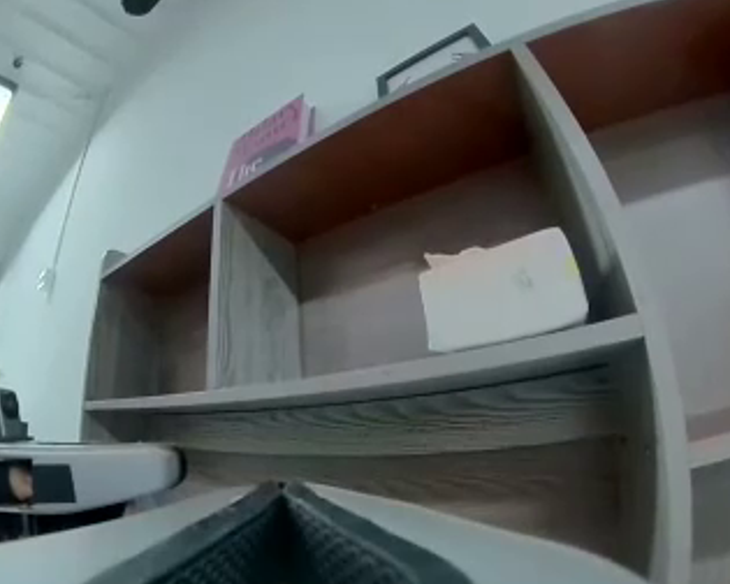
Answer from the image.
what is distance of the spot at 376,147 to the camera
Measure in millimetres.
316mm
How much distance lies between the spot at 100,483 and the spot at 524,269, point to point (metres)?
0.238m
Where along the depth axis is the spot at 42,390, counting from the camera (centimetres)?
88.8cm
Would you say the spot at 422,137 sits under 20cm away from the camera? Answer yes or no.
no
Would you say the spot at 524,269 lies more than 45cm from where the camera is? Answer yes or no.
no
